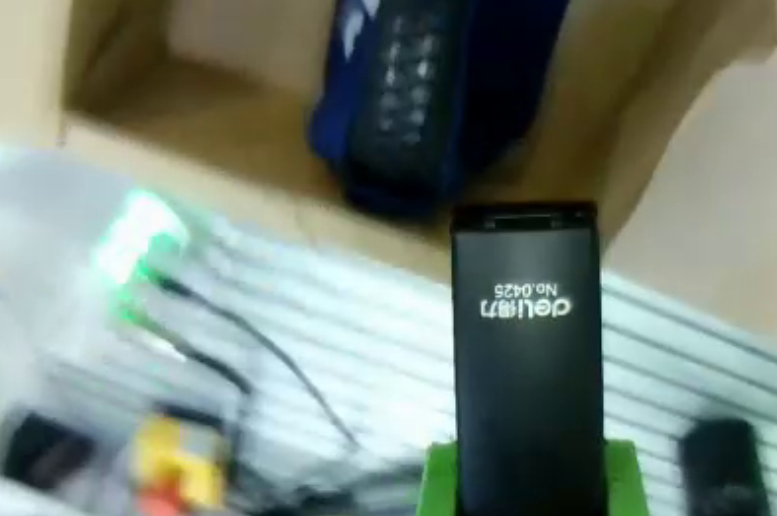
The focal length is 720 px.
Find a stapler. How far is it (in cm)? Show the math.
Location: (531, 416)
Edges: (458, 479), (604, 479)
Apparent size = 604 - 458 = 146 px
Real size ≈ 2.8 cm
Distance from the camera = focal length × real size / apparent size = 720 × 2.8 / 146 = 13.8 cm
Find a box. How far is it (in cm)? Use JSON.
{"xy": [133, 4], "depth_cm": 21.2}
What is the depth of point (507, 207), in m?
0.14
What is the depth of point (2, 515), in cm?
59.4
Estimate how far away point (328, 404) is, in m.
0.61
